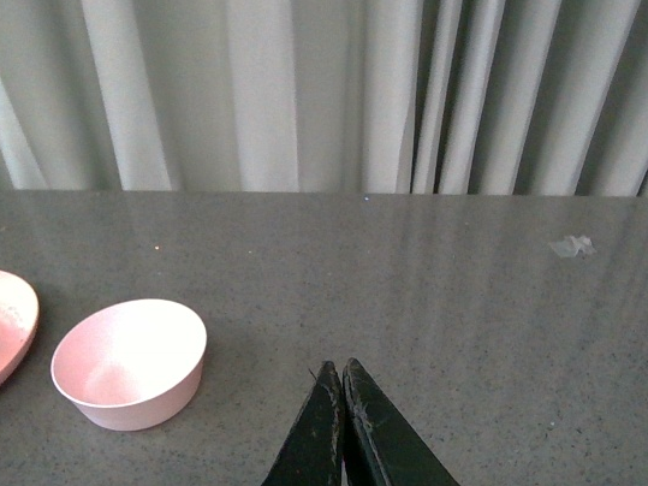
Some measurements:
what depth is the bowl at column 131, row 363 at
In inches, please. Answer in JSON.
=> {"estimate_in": 16.2}
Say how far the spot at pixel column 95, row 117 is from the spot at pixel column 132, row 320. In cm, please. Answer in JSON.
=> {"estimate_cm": 42.7}
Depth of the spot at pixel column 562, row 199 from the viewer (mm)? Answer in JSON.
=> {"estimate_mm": 757}
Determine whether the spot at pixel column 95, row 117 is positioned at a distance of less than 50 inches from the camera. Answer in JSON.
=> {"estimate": true}
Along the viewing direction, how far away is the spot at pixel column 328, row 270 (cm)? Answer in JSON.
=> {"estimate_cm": 56.0}
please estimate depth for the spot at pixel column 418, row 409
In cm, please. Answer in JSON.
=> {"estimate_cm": 38.2}
